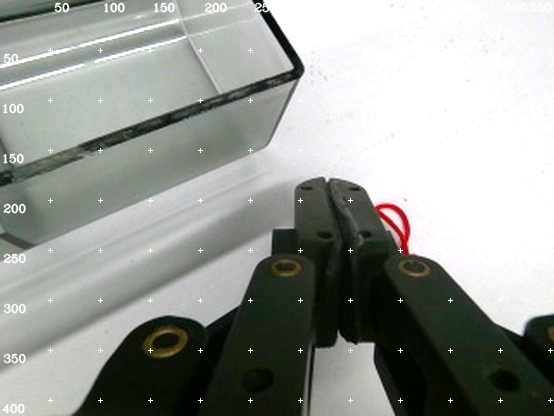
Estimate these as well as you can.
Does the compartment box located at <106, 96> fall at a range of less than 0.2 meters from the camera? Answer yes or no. Yes
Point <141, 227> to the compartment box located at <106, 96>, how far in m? 0.040 meters
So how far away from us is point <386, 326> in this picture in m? 0.070 meters
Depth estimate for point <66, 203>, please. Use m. 0.074 meters
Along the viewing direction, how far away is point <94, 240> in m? 0.098 meters
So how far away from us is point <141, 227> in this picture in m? 0.101 meters
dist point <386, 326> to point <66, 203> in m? 0.065 meters
